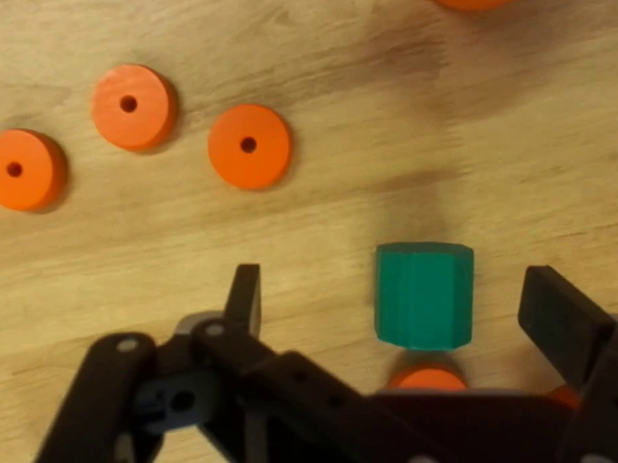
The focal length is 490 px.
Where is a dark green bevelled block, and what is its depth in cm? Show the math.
Position in the image: (425, 270)
Edge pixels: (375, 295), (472, 297)
Size in pixels = sqrt((472 - 375)^2 + (297 - 295)^2) = 97 px
Physical size ≈ 3.7 cm
Distance = focal length * physical size / size in pixels = 490 * 3.7 / 97 = 18.7 cm
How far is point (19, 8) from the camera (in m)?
0.224
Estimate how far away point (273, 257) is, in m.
0.226
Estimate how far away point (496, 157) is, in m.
0.217
